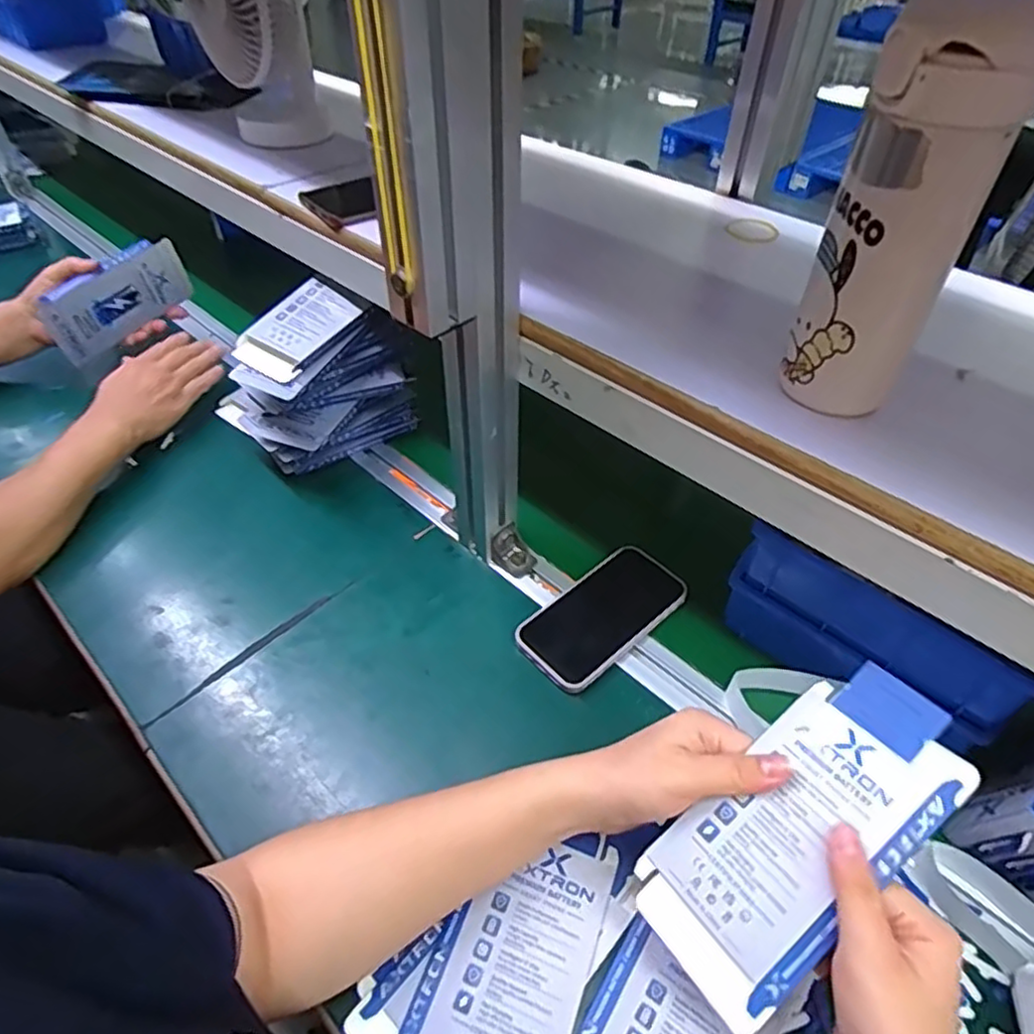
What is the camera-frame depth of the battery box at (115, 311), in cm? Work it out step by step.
Opposite edges: (50, 337), (180, 257)
True size across the line of sight ≈ 18.4 cm
Size in the image = √((180 − 50)² + (337 − 257)²) = 153 px
Focal length ≈ 660 px
Distance = focal length × true size ÷ size in the image = 660 × 18.4 ÷ 153 = 79.4 cm
